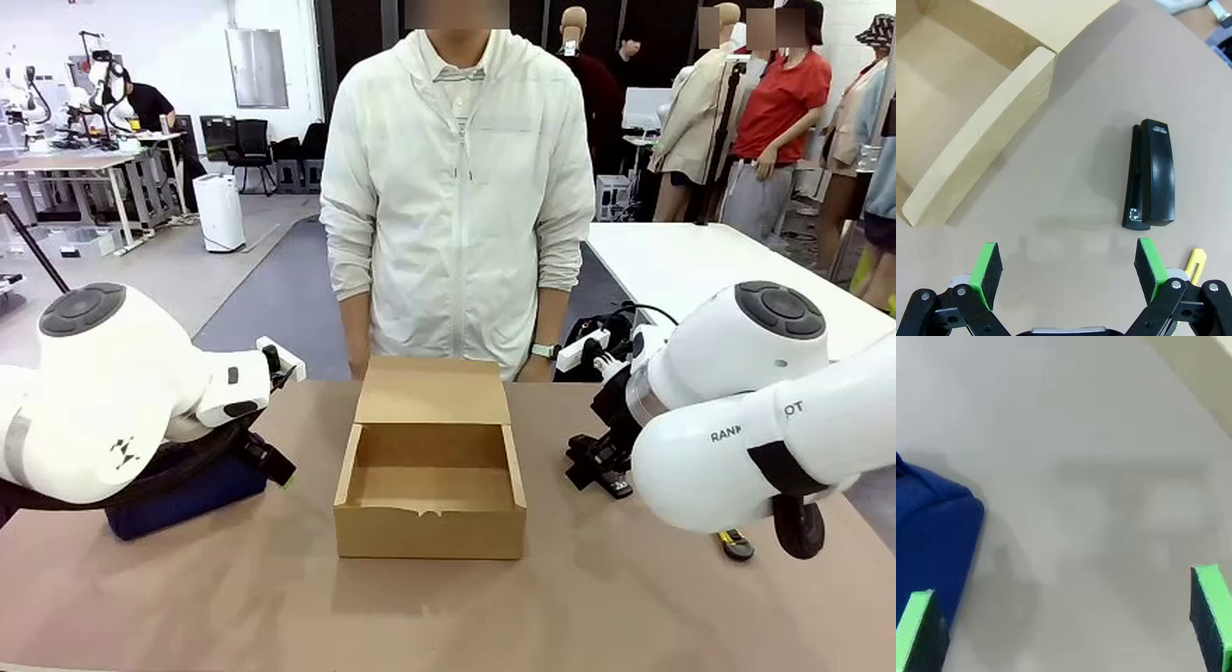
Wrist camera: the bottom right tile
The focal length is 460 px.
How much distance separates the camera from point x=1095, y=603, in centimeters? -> Point x=1095, y=603 has a depth from the camera of 25.1 centimeters.
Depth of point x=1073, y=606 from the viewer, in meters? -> The camera sees point x=1073, y=606 at a depth of 0.253 meters.
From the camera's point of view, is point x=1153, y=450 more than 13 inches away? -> No
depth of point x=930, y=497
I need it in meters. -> The camera is separated from point x=930, y=497 by 0.205 meters.
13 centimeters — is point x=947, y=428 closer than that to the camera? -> No
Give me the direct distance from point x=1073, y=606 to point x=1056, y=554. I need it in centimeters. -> The straight-line distance between point x=1073, y=606 and point x=1056, y=554 is 3.1 centimeters.
